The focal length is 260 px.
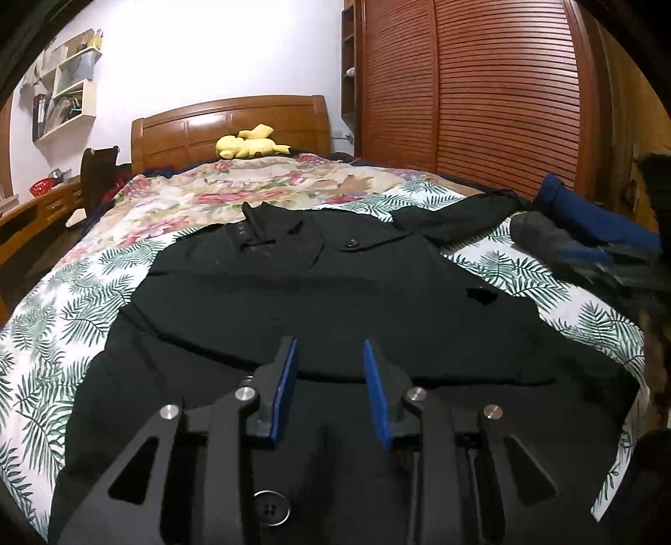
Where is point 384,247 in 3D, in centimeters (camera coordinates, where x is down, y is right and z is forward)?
(-4.9, 7.9, 39.1)

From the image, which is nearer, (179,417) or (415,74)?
(179,417)

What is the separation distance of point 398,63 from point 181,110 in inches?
57.50

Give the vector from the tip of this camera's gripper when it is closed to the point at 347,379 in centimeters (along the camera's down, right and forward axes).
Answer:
(4.2, 1.1, 5.6)

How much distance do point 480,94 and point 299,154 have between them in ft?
3.934

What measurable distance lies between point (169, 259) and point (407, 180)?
27.37 inches

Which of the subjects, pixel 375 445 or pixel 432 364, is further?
pixel 432 364

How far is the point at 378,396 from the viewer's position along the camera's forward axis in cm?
8.2

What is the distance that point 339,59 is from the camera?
1565 millimetres

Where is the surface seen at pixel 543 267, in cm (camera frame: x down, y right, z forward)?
(-2.1, 37.4, 34.6)

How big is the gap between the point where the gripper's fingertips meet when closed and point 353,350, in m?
0.091

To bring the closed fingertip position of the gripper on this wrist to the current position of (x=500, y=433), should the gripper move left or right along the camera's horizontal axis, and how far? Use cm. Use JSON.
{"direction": "right", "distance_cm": 4.9}

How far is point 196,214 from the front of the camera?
644mm

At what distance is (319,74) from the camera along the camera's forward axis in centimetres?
159.0

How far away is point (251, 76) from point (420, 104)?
1294mm

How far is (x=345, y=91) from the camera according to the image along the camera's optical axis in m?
1.677

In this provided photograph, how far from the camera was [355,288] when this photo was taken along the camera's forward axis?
307mm

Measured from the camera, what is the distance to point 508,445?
5.1cm

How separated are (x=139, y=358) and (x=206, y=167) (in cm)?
143.6

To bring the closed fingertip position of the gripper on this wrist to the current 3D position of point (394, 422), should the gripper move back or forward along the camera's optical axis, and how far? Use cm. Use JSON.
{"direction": "back", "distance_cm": 6.2}

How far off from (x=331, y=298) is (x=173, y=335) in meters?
0.177

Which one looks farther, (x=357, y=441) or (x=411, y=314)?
(x=411, y=314)

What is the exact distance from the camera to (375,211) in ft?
1.992

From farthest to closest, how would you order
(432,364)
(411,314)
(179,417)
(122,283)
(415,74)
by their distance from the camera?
(415,74)
(122,283)
(411,314)
(432,364)
(179,417)

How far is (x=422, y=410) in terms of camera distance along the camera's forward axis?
68 millimetres

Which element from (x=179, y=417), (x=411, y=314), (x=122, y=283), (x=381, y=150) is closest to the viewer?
(x=179, y=417)

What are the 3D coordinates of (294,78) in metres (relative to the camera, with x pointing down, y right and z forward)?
(-1.563, -0.304, 1.540)
